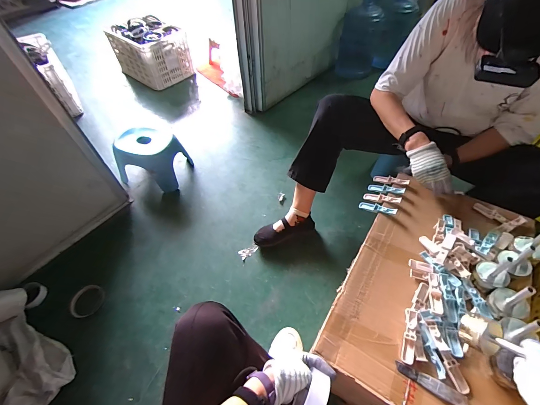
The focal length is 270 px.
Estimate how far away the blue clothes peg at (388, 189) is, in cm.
76.0
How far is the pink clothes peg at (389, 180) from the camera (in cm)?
78.5
